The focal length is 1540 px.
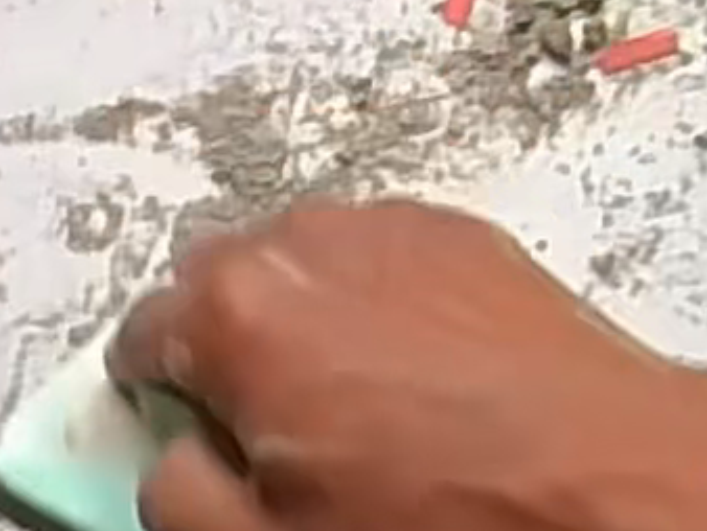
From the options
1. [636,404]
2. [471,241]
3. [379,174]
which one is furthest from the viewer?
[379,174]

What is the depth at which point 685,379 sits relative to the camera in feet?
1.025

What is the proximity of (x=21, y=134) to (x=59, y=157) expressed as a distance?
0.015 meters

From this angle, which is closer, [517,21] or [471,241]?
[471,241]

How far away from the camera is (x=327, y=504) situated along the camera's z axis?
312 mm

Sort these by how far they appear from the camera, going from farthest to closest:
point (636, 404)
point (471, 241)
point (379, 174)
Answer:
point (379, 174), point (471, 241), point (636, 404)

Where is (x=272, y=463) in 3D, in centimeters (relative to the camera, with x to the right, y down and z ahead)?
(-1.6, 4.0, 31.5)

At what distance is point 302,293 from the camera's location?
1.044 feet

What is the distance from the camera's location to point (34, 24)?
1.718 feet

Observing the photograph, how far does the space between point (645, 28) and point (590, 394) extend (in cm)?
28.4

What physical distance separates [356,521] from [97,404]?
4.48 inches

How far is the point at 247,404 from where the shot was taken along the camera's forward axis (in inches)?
12.46

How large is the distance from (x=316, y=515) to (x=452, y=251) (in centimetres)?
6.5

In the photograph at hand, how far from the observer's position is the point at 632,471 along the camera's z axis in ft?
0.965

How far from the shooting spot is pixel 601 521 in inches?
11.52

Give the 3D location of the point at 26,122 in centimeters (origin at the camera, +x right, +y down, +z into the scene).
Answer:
(-11.3, -4.9, 52.3)

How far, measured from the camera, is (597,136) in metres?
0.556

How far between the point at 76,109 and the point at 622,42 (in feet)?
0.650

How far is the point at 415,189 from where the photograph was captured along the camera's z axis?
0.545 m

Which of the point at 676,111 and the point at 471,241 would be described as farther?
the point at 676,111

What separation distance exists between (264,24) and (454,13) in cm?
6.9

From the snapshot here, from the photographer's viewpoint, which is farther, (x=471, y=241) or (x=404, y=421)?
(x=471, y=241)

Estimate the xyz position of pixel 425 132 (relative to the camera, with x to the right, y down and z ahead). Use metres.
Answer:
(0.026, -0.047, 0.545)
